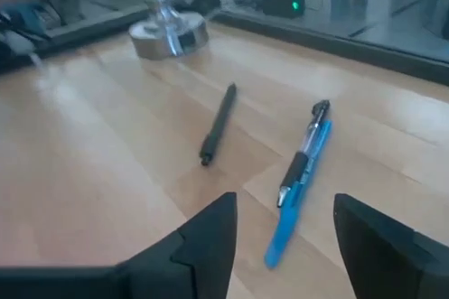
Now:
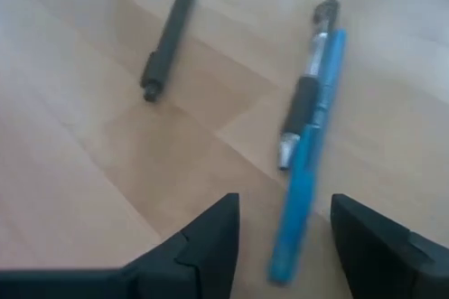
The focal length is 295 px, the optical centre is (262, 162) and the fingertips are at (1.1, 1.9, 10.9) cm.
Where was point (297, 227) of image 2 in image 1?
[284, 239]
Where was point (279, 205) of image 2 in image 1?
[274, 226]
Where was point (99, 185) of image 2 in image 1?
[175, 215]
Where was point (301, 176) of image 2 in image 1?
[289, 211]
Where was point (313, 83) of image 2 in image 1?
[304, 156]
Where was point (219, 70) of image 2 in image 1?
[247, 146]
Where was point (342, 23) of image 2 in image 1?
[332, 115]
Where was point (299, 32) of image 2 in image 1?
[302, 121]
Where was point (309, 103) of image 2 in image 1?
[300, 168]
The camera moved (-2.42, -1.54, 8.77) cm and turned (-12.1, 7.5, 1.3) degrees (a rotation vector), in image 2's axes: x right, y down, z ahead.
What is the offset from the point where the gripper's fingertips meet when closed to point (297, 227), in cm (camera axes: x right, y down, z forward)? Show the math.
Same point in image 1: (284, 239)
Lens distortion: small
Without the rotation = (284, 239) rotated by (12.1, -7.5, -1.3) degrees = (246, 175)
Parallax in y = 175 - 227 = -52 px
Pixels from centre = 175 - 162 = 13 px
Depth = (focal length × move down - pixels from centre × move ahead) / parallax = (295 × (-1.54) - 13 × 8.77) / (-52) = (-454.3 - 114.01) / (-52) = -568.31 / (-52) = 10.9 cm
Right of the camera = (x - centre x) × depth / focal length = (297 - 262) × 10.9 / 295 = 1.3 cm
Down from the camera = (y - centre y) × depth / focal length = (227 - 162) × 10.9 / 295 = 2.4 cm
Offset = (right, down, depth) - fingertips = (1.3, 2.4, 10.9) - (1.1, 1.9, 10.9) = (0.2, 0.5, 0.0) cm
Between the fingers? yes
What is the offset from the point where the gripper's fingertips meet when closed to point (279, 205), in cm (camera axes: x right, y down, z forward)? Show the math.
Same point in image 1: (274, 226)
Lens distortion: small
Without the rotation = (274, 226) rotated by (12.1, -7.5, -1.3) degrees = (236, 163)
Parallax in x = 236 - 279 = -43 px
Pixels from centre = 236 - 262 = -26 px
Depth = (focal length × move right - pixels from centre × move ahead) / parallax = (295 × (-2.42) - (-26) × 8.77) / (-43) = (-713.9 - (-228.02)) / (-43) = -485.88 / (-43) = 11.3 cm
Right of the camera = (x - centre x) × depth / focal length = (279 - 262) × 11.3 / 295 = 0.7 cm
Down from the camera = (y - centre y) × depth / focal length = (205 - 162) × 11.3 / 295 = 1.6 cm
Offset = (right, down, depth) - fingertips = (0.7, 1.6, 11.3) - (1.1, 1.9, 10.9) = (-0.4, -0.3, 0.4) cm
Between the fingers? yes
